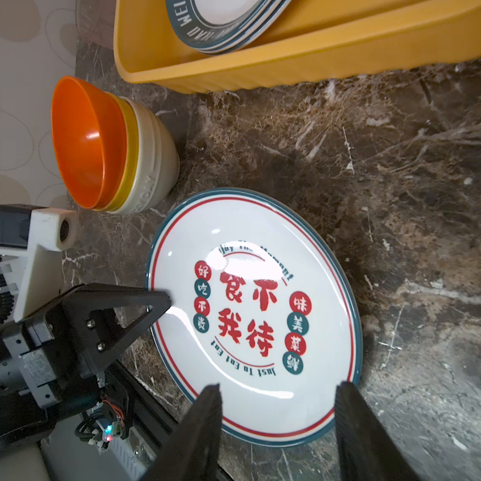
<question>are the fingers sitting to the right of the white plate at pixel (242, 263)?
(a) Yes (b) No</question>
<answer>(a) Yes</answer>
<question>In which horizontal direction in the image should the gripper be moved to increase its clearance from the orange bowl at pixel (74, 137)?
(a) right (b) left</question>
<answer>(a) right</answer>
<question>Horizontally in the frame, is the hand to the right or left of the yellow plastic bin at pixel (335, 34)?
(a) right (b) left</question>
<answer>(b) left</answer>
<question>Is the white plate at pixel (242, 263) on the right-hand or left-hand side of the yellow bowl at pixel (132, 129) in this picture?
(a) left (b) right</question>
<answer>(b) right</answer>
